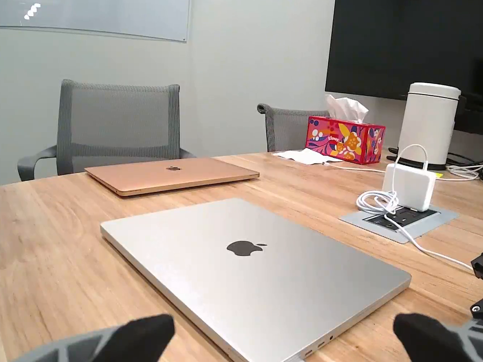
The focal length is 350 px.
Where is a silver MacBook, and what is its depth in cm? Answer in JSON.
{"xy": [271, 288], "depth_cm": 32.7}
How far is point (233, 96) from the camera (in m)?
2.135
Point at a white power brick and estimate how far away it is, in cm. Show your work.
Position in the image: (412, 189)
Edges: (383, 181), (432, 192)
Span in pixels = √((432 − 383)² + (192 − 181)²) = 50 px
Real span ≈ 9.6 cm
Depth = focal length × real span / span in pixels = 350 × 9.6 / 50 = 67.2 cm
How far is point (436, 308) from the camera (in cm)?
34.9
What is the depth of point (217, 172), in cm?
72.4
